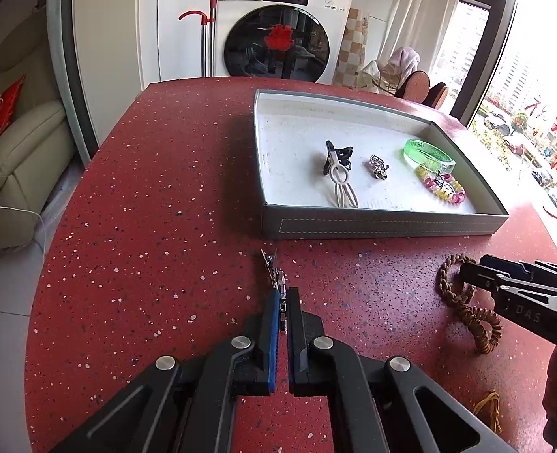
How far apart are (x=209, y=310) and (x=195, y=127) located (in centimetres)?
22.3

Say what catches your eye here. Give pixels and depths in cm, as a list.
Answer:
- grey stitched tray (379, 226): 16.8 cm
- speckled red table (154, 238): 16.7 cm
- slim silver star-studded hair clip (272, 273): 15.8 cm

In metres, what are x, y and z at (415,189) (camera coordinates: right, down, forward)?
(0.150, -0.041, 0.234)

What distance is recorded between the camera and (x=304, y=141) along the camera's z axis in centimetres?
26.0

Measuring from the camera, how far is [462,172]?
0.264 metres

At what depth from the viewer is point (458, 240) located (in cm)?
20.0

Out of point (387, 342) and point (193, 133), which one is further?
point (193, 133)

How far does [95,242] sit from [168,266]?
2.92 inches

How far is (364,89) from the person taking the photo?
915mm

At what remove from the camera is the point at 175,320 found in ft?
0.435

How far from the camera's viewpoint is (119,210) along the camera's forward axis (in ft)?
0.592

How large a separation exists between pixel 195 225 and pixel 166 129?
16.4cm

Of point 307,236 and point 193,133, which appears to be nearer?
point 307,236

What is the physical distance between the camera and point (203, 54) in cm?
71.4

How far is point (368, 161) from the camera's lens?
0.829 feet

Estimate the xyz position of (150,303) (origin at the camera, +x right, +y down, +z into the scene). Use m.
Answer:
(-0.083, 0.049, 0.137)

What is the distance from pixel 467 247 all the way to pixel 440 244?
4.3 cm

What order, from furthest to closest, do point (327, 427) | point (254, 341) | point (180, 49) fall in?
1. point (180, 49)
2. point (327, 427)
3. point (254, 341)
